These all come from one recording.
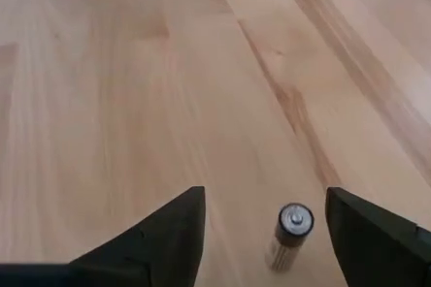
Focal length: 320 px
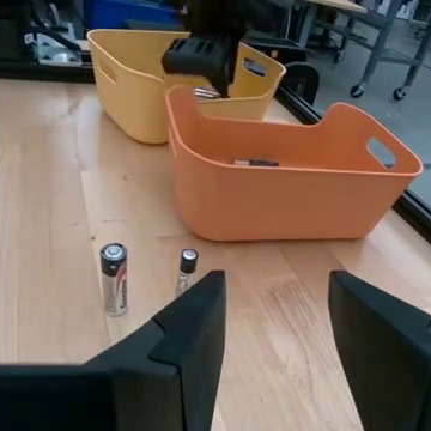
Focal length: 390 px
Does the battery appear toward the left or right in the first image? right
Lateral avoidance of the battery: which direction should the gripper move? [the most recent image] right
